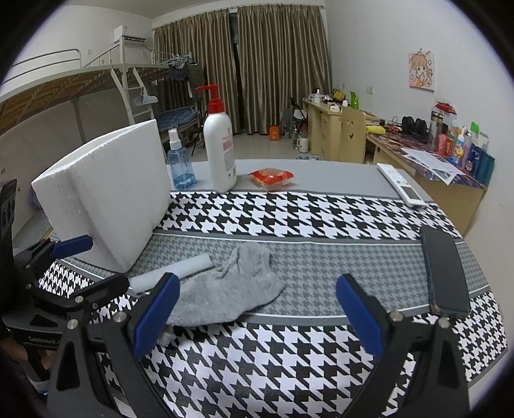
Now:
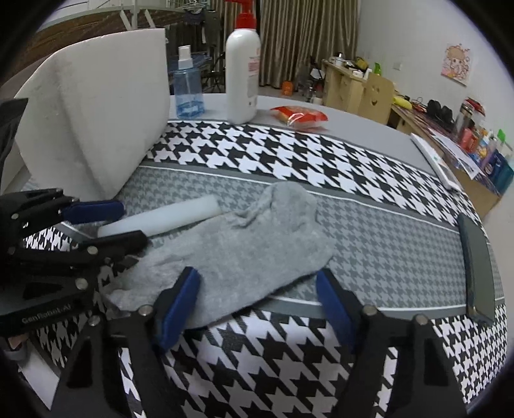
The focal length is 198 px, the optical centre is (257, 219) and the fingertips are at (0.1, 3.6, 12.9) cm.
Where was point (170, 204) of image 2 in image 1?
[178, 261]
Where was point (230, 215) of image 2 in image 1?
[213, 270]
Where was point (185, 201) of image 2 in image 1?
[189, 258]
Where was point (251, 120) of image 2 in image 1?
[232, 187]
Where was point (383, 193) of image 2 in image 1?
[338, 230]
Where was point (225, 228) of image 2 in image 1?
[210, 279]
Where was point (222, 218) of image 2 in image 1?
[208, 273]
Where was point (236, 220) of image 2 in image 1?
[216, 273]
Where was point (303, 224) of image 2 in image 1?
[260, 270]
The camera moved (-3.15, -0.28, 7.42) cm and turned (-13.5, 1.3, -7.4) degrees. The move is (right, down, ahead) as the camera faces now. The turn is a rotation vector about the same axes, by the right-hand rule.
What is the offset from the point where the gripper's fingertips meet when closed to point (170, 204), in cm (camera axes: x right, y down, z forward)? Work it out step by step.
Same point in image 1: (178, 261)
Lens distortion: small
Without the rotation = (178, 261) rotated by (13.5, -1.3, 7.4) degrees = (172, 203)
Shift in x = 172 − 170 = 2 px, too small to triangulate
Depth ≈ 14.5 cm
Right of the camera ≈ -6.9 cm
Down from the camera ≈ -1.1 cm
From the fingertips = (right, down, depth) − fingertips = (-6.9, -1.1, 14.5) − (0.1, 3.6, 12.9) = (-7.0, -4.7, 1.6) cm
Would the fingertips close on that exact spot? no
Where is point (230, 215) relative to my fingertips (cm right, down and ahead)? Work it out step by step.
Same point in image 1: (213, 270)
Lens distortion: too large to triangulate
Depth ≈ 14.3 cm
Right of the camera = (x − centre x) × depth / focal length = (230 − 257) × 14.3 / 198 = -2.0 cm
Down from the camera = (y − centre y) × depth / focal length = (215 − 219) × 14.3 / 198 = -0.3 cm
From the fingertips = (right, down, depth) − fingertips = (-2.0, -0.3, 14.3) − (0.1, 3.6, 12.9) = (-2.1, -3.9, 1.4) cm
Would the fingertips close on that exact spot? no
